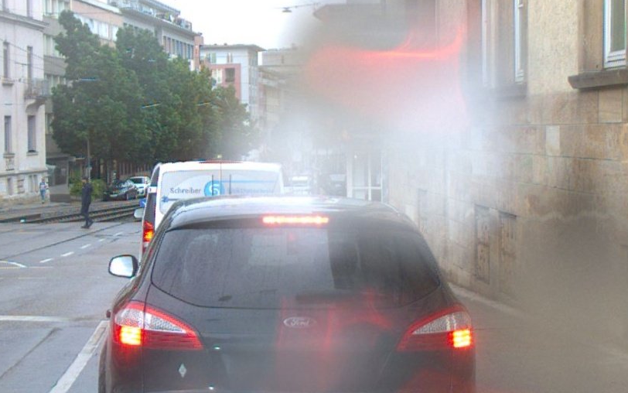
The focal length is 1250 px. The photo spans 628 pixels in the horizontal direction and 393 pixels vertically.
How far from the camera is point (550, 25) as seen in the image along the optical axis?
13.4 m

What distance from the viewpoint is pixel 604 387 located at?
9.04m

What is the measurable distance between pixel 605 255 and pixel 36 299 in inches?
349

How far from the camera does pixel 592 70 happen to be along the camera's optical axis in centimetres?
1202

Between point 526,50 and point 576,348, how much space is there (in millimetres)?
5357

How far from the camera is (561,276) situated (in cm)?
1304

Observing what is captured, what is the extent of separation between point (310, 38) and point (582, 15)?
12930 mm

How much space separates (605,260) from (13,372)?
5.44 metres

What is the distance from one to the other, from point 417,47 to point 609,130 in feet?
36.5

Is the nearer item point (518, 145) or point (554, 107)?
point (554, 107)

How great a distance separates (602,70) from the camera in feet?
39.4

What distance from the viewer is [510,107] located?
593 inches

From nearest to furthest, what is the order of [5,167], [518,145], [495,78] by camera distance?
[518,145] < [495,78] < [5,167]

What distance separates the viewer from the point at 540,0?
13742mm

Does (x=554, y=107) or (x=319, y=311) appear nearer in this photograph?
(x=319, y=311)

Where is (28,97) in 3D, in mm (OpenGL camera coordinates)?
(-18192, 5974, -78574)

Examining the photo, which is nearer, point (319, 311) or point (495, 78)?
point (319, 311)

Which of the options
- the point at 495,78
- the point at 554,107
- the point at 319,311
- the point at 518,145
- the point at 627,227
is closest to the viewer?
the point at 319,311

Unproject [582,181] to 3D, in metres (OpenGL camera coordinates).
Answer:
(2.60, 0.14, -12.28)

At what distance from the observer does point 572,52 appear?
40.9ft

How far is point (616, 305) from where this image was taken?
11.4 m

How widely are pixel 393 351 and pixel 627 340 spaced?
20.6ft

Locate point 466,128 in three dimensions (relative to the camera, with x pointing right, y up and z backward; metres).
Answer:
(2.12, 0.91, -17.54)
